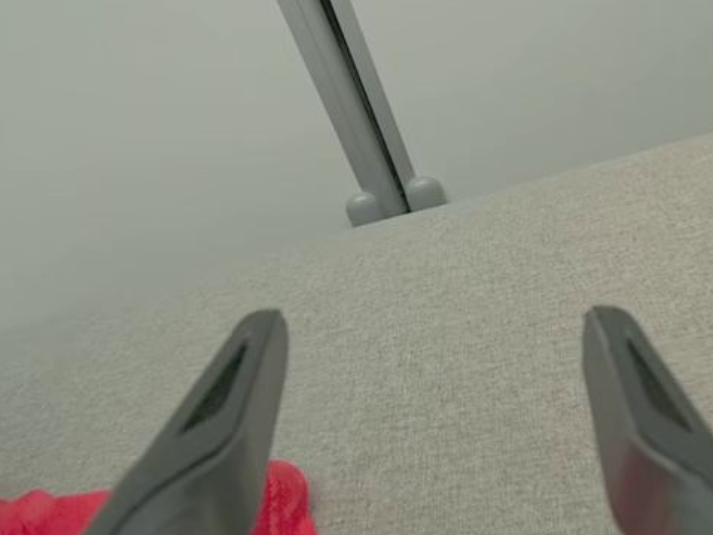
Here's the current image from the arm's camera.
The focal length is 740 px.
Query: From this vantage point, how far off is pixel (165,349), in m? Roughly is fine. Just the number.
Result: 0.40
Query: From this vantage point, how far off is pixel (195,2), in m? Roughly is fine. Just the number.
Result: 0.71
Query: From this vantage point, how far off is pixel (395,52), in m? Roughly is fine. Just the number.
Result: 0.71
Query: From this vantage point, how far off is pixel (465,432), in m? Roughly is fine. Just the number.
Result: 0.27
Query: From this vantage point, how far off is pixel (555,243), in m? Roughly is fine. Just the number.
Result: 0.35
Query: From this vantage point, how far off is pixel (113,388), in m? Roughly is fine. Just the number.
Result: 0.39
